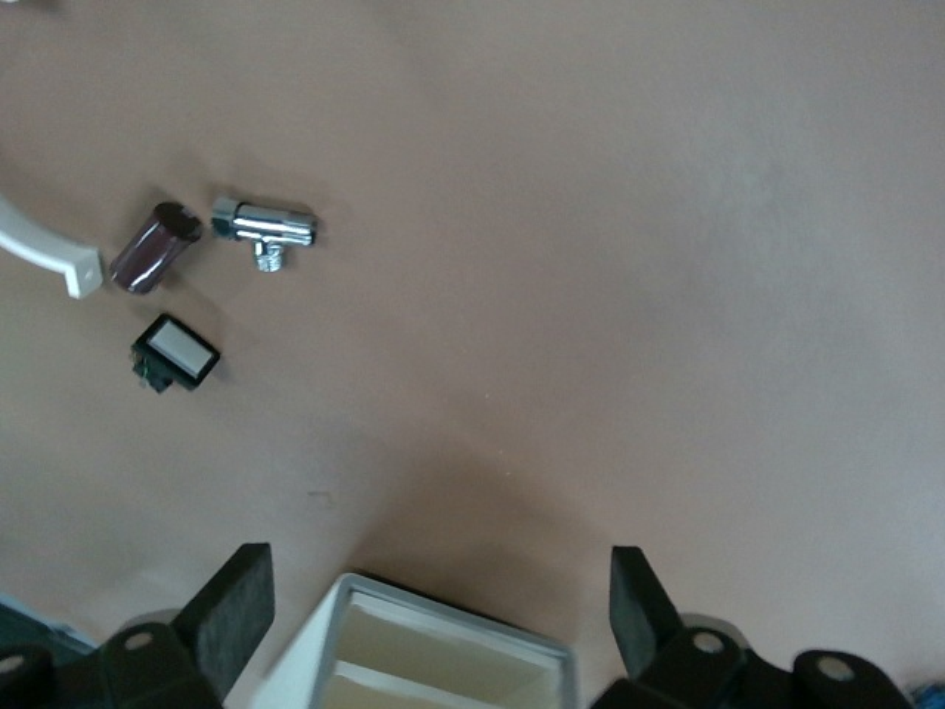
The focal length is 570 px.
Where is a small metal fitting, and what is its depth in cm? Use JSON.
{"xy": [273, 229], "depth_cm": 33.5}
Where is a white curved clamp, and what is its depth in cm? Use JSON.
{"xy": [27, 240], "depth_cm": 35.9}
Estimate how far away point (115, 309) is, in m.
0.41
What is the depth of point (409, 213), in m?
0.34
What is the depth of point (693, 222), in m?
0.33
